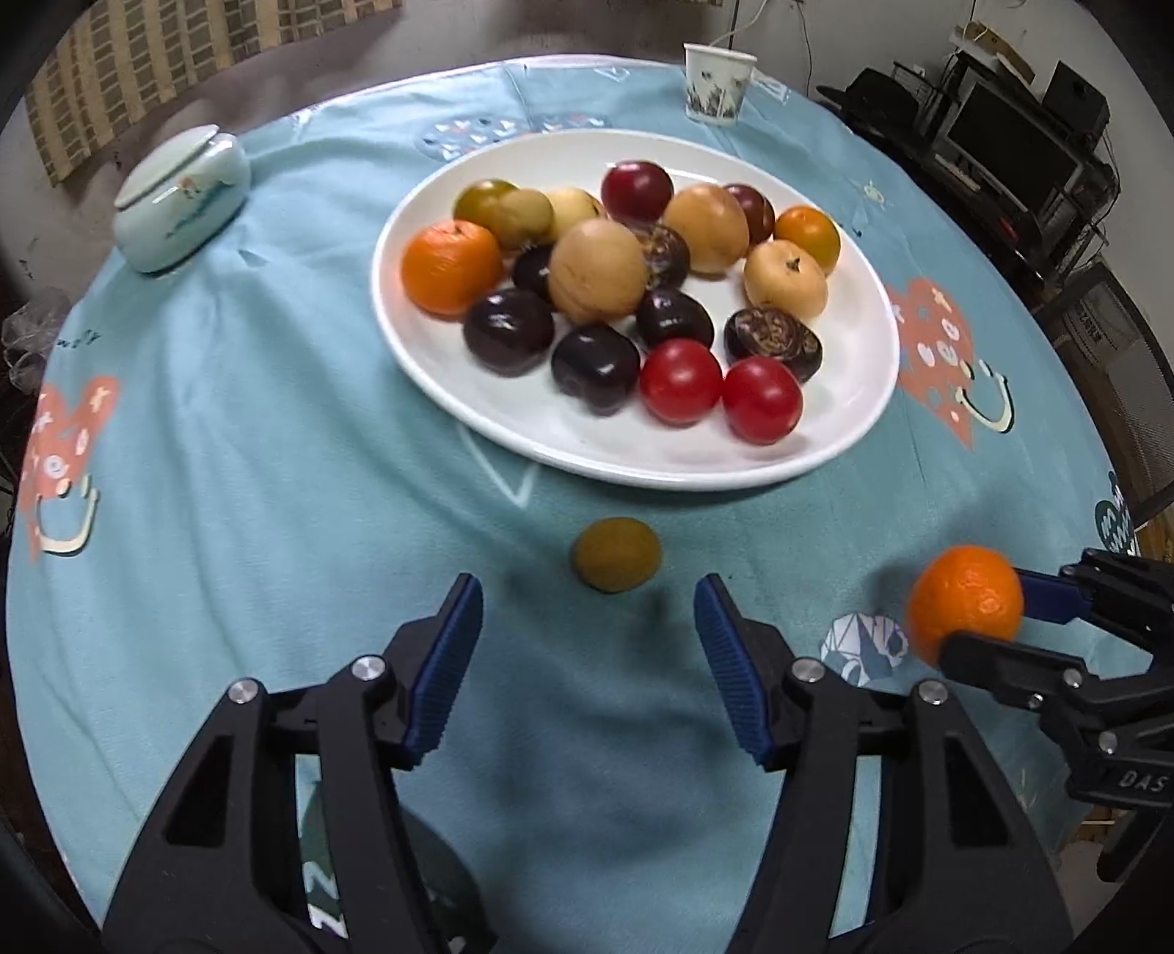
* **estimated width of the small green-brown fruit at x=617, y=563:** 2.9 centimetres.
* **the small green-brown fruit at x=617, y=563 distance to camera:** 13.7 centimetres.
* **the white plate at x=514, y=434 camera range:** 13.4 centimetres.
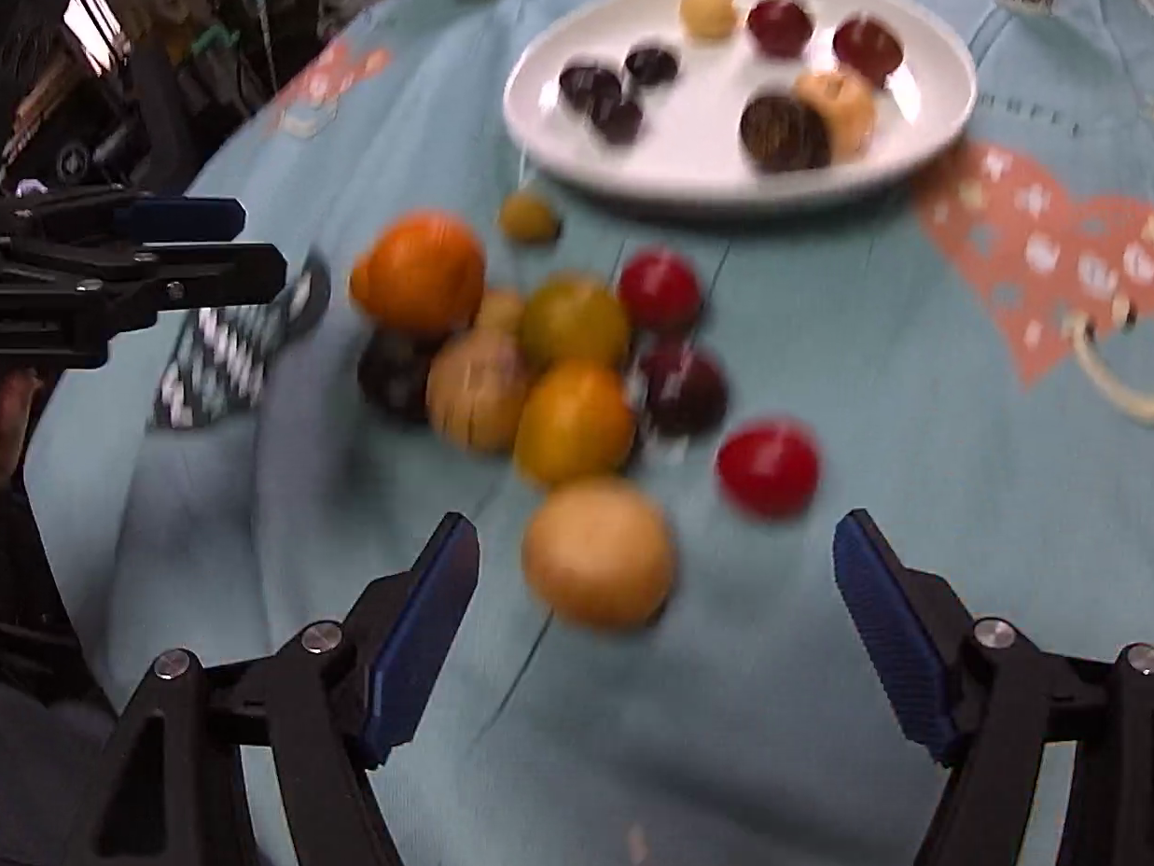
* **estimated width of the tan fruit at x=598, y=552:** 4.5 centimetres.
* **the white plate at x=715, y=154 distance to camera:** 26.2 centimetres.
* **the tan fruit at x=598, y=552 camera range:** 14.9 centimetres.
